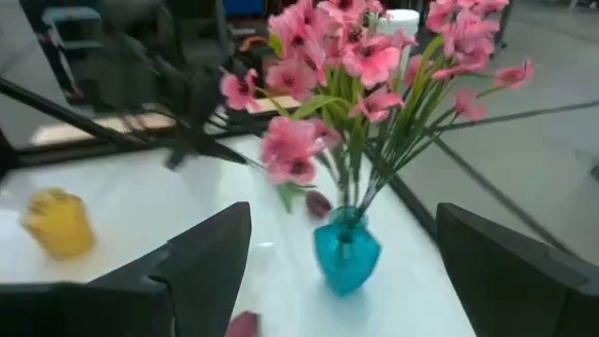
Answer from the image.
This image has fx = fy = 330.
(1) Suppose the pink flowers at [369, 58] and the blue vase traded spots. Would the pink flowers at [369, 58] then be farther from the camera than the blue vase?
Solution: yes
(2) If the photo is cropped starting at the lower edge, would the pink flowers at [369, 58] be removed before the blue vase?
Solution: no
(3) Which statement about distance from the camera is true: the pink flowers at [369, 58] is nearer or the blue vase is nearer?
Solution: the pink flowers is nearer
